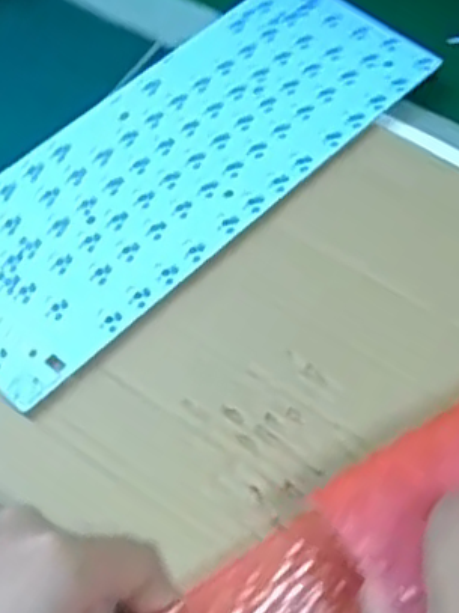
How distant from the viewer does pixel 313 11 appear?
0.58 metres

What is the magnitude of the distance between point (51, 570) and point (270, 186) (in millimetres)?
245

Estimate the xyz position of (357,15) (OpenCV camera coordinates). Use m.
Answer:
(0.077, -0.177, 0.578)

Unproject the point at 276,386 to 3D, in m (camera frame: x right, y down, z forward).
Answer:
(0.021, 0.037, 0.448)

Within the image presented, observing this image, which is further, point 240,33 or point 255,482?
point 240,33

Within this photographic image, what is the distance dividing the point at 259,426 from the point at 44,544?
13.2cm

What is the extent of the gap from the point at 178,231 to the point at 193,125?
0.241 ft

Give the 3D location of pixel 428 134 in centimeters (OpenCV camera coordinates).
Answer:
(11.2, -9.8, 54.5)

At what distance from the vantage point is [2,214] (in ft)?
1.61

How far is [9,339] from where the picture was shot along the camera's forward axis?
45.3cm

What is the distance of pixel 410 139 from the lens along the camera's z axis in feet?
1.75

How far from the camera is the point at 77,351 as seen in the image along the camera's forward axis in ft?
1.48

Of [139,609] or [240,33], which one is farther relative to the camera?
[240,33]

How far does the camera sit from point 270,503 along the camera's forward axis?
41.9 centimetres

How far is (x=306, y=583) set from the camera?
0.39 metres

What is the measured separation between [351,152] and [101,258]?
14.8 cm

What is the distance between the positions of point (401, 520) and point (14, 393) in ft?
0.59

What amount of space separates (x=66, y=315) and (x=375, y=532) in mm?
182

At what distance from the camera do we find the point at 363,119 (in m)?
0.53

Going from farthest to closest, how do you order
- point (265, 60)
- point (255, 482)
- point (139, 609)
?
point (265, 60), point (255, 482), point (139, 609)

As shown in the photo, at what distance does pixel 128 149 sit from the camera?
51.6 cm

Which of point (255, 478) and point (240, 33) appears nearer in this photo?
point (255, 478)

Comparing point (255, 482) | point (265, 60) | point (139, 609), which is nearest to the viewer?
point (139, 609)
